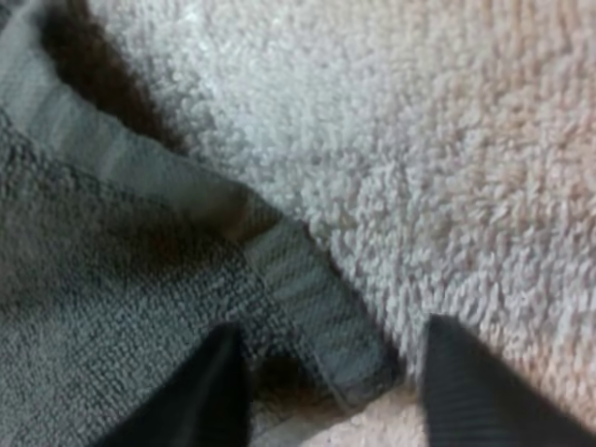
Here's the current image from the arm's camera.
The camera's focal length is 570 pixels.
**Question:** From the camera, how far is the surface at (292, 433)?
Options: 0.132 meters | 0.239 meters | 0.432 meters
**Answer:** 0.132 meters

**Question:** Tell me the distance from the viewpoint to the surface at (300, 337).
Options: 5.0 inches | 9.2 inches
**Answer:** 5.0 inches

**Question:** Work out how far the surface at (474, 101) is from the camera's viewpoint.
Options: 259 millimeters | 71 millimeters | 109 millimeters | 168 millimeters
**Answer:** 109 millimeters

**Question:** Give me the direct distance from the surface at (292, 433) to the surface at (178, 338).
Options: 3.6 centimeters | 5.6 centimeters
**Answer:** 3.6 centimeters

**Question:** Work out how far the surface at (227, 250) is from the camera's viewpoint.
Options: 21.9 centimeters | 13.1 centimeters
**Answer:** 13.1 centimeters

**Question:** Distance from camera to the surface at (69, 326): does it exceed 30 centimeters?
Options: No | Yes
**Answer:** No

